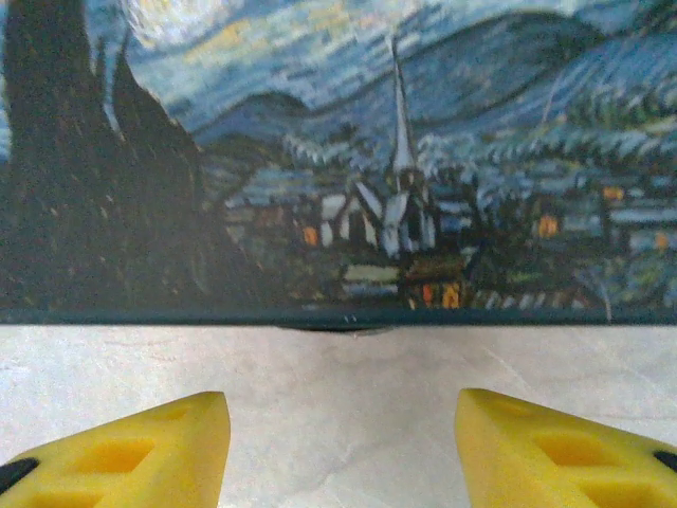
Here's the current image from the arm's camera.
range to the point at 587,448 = 6.9 centimetres
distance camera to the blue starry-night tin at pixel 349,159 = 6.7 centimetres
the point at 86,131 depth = 7.6 centimetres
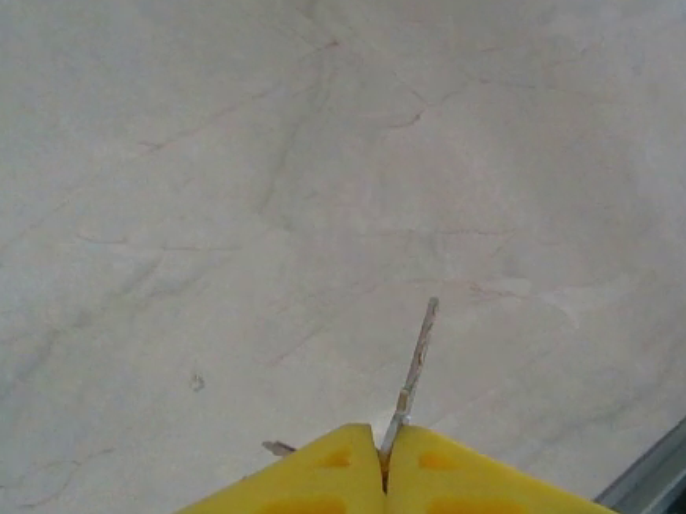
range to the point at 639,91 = 39.0 centimetres
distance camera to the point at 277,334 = 26.4 centimetres
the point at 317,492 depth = 7.3 centimetres
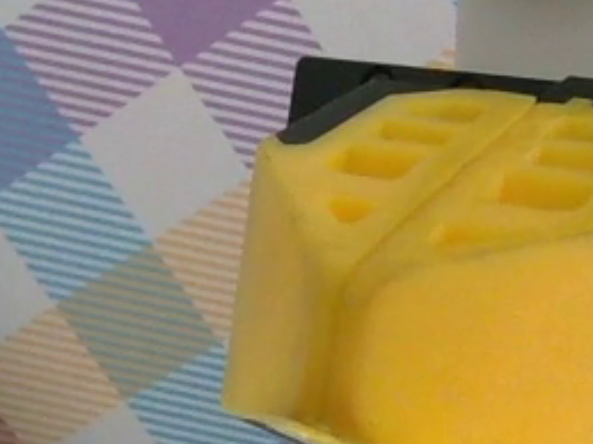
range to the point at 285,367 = 8.3 centimetres
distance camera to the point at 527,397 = 8.0 centimetres
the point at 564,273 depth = 8.0 centimetres
